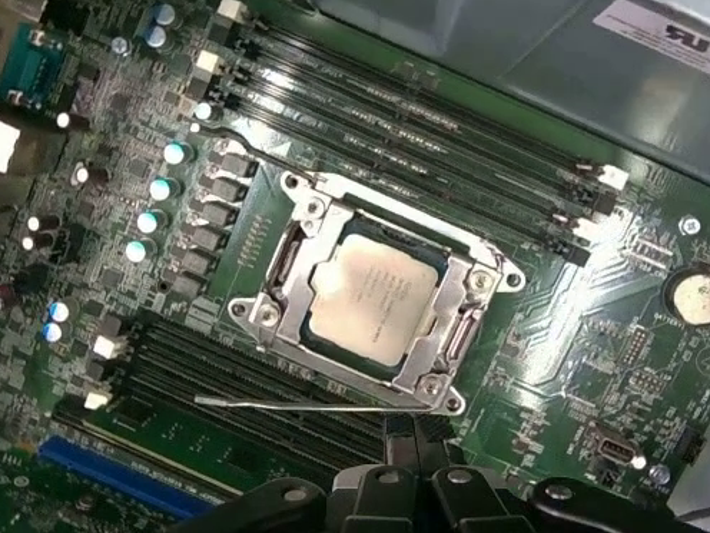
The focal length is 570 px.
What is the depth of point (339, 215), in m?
0.216
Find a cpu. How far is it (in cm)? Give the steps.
Location: (374, 295)
Edge pixels: (312, 273), (420, 323)
Apparent size = √((420 − 312)² + (323 − 273)²) = 119 px
Physical size ≈ 4.6 cm
Distance = focal length × physical size ÷ apparent size = 570 × 4.6 ÷ 119 = 22.0 cm
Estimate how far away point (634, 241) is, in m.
0.219
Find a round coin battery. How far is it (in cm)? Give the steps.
Location: (699, 295)
Edge pixels: (687, 267), (704, 324)
Apparent size = √((704 − 687)² + (324 − 267)²) = 59 px
Physical size ≈ 2.2 cm
Distance = focal length × physical size ÷ apparent size = 570 × 2.2 ÷ 59 = 21.3 cm
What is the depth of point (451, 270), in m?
0.217
